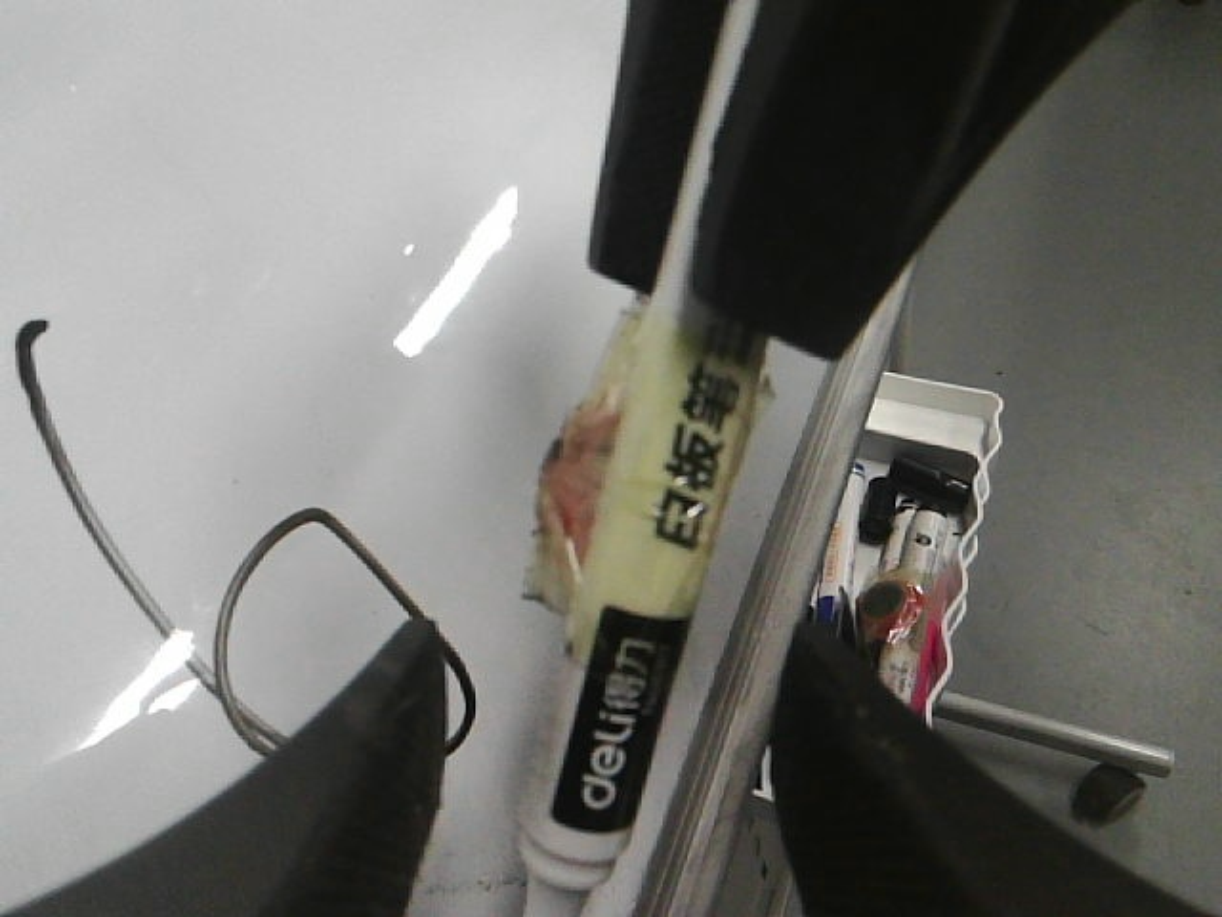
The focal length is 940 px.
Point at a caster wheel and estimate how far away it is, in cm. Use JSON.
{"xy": [1098, 784], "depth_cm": 102.2}
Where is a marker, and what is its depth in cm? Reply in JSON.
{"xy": [621, 726], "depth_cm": 10.7}
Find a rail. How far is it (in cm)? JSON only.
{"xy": [764, 633], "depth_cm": 24.3}
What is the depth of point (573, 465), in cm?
12.0
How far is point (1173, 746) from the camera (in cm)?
106.9
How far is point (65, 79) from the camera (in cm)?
18.1
